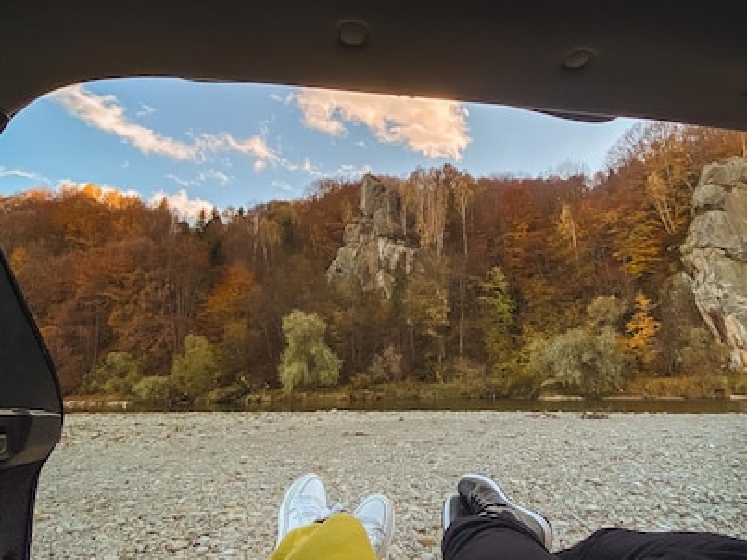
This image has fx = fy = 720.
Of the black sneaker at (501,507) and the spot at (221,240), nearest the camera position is the black sneaker at (501,507).
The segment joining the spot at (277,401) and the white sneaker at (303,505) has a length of 0.4 meters.
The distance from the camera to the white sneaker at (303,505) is 1.3 meters.
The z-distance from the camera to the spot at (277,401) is 1.7 meters.
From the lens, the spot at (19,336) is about 0.8 meters away.
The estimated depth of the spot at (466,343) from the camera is 1.9 meters.
